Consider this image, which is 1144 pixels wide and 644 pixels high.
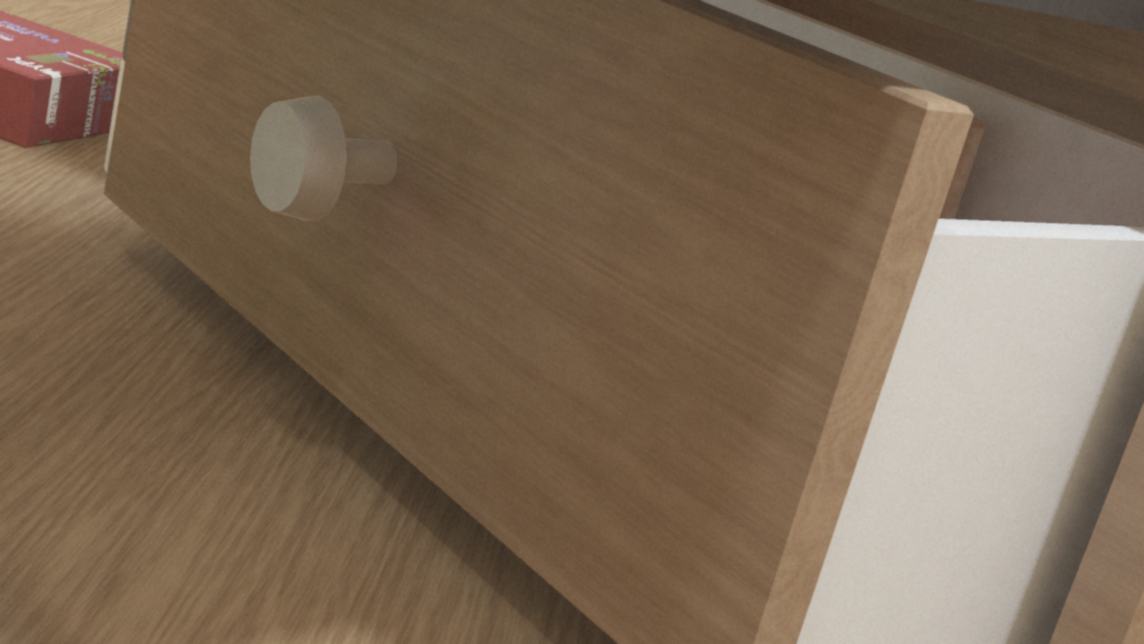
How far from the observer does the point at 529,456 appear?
332 mm

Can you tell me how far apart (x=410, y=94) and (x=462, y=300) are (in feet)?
0.164

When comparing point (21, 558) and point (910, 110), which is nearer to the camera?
point (910, 110)

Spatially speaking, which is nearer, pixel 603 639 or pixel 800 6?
pixel 603 639

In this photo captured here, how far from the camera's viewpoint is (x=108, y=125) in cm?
60.8

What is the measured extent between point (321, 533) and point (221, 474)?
31 mm

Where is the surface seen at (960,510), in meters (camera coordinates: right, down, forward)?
(0.075, 0.036, 0.312)

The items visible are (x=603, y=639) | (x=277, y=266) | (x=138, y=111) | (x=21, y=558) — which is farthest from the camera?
(x=138, y=111)

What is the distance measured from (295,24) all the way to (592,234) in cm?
12.5

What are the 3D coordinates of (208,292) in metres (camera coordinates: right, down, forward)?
(-0.108, -0.009, 0.480)

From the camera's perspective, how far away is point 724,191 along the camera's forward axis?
0.288 metres

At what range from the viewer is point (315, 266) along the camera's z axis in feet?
1.297

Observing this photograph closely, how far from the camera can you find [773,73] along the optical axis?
278 millimetres

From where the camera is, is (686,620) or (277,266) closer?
(686,620)

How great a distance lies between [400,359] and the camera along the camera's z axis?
367mm

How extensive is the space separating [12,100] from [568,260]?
31.7cm

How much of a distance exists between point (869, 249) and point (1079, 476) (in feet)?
0.333

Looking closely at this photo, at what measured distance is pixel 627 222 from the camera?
12.11 inches

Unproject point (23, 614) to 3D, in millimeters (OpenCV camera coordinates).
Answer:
(-102, 54, 300)

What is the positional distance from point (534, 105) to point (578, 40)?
0.018 m

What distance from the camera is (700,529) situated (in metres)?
0.294

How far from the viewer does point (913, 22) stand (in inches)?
23.48

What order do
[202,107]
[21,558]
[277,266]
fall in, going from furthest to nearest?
[202,107]
[277,266]
[21,558]
